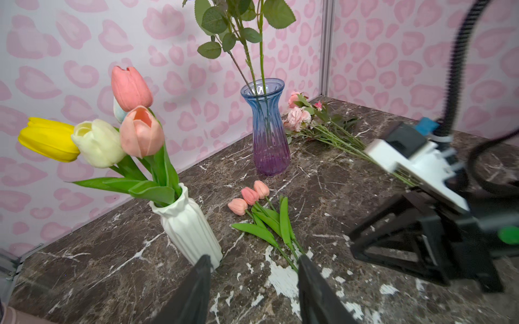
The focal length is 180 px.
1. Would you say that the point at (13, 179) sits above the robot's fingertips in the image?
Yes
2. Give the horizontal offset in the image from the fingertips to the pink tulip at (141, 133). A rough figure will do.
4in left
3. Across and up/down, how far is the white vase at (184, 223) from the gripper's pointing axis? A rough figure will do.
4in left, 4in down
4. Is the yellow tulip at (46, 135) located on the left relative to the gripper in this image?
Yes
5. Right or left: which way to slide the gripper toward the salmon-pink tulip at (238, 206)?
Left
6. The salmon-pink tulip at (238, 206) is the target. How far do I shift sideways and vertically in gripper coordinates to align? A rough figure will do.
1in left, 7in down
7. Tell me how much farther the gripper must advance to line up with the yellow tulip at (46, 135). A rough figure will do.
About 4in
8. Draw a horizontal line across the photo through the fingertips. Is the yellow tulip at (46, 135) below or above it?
Above
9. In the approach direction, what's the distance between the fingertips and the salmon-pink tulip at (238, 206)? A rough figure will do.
About 11in
